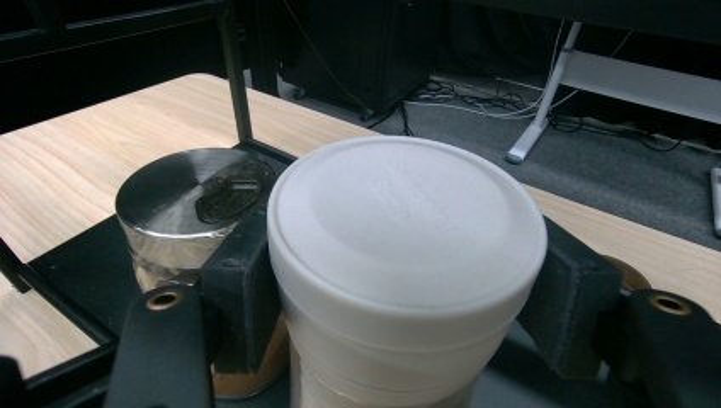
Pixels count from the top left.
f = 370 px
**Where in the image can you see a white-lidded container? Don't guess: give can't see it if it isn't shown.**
(408, 230)

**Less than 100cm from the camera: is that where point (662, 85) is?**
No

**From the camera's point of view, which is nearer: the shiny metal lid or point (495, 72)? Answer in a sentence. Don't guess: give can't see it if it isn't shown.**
The shiny metal lid sits closer.

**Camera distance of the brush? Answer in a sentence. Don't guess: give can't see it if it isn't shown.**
can't see it

